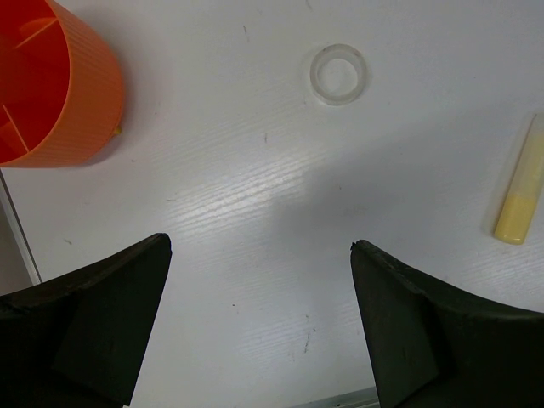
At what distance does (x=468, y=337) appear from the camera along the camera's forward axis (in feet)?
0.20

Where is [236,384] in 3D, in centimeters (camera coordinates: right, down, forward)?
(-3.7, 18.9, 35.2)

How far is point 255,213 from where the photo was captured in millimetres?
334

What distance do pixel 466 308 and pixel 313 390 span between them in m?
0.32

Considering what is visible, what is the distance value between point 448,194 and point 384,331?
248 mm

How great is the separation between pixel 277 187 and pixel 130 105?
0.17 m

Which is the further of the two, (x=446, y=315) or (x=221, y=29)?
(x=221, y=29)

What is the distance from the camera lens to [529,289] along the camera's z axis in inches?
12.16

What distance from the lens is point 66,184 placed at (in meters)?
0.36

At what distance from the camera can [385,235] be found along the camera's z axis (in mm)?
321

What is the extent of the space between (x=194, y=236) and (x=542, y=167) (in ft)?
1.08

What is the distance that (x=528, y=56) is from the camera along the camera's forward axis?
0.29m

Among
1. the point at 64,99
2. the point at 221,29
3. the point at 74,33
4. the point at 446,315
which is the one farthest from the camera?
the point at 221,29

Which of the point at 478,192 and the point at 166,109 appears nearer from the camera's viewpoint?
the point at 478,192

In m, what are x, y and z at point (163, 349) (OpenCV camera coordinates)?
(-0.117, 0.154, 0.359)

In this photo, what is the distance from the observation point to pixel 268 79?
322mm

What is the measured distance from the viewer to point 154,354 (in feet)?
1.18

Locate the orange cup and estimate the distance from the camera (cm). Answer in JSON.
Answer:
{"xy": [84, 93], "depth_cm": 26.1}
